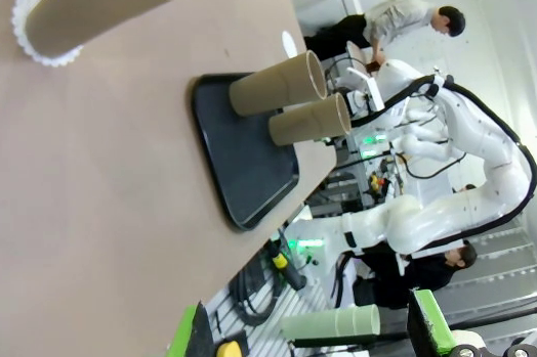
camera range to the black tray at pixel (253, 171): 68.0 cm.
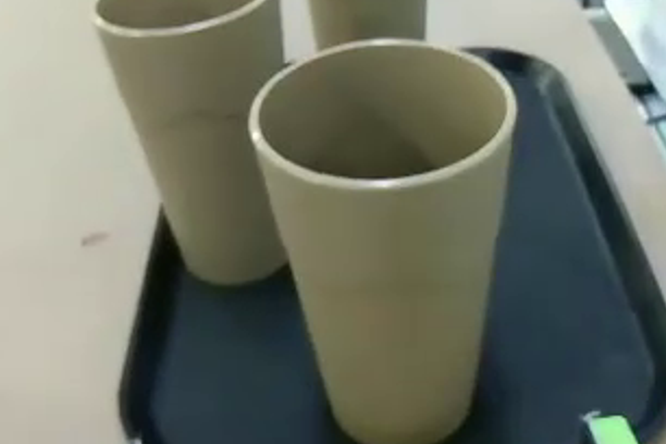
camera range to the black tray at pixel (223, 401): 36.4 cm.
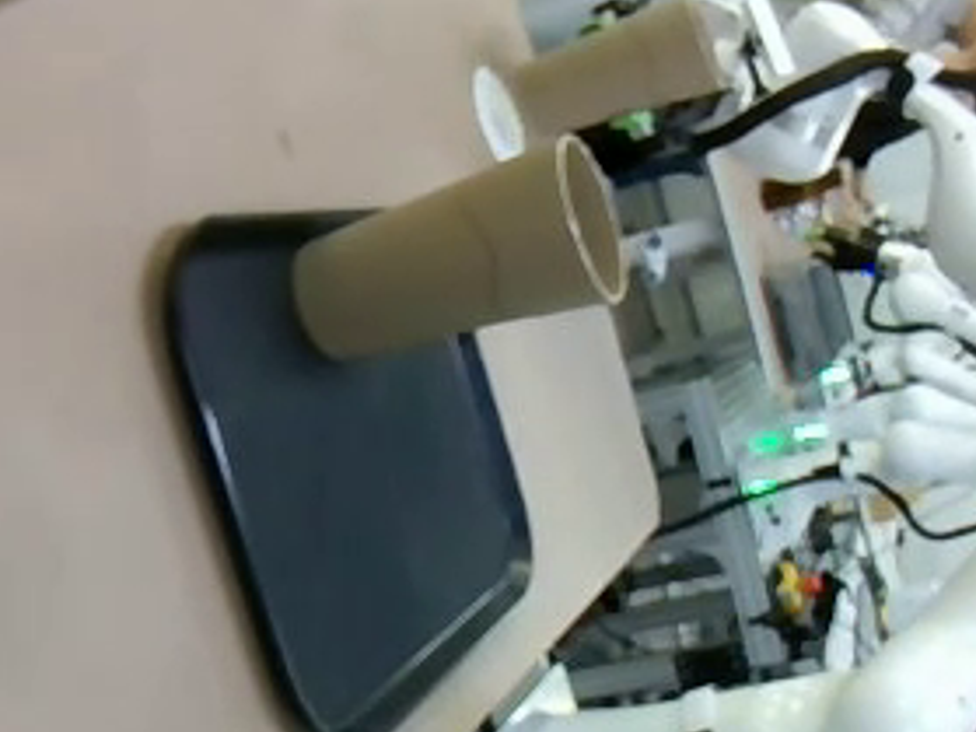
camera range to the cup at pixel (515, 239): 59.4 cm.
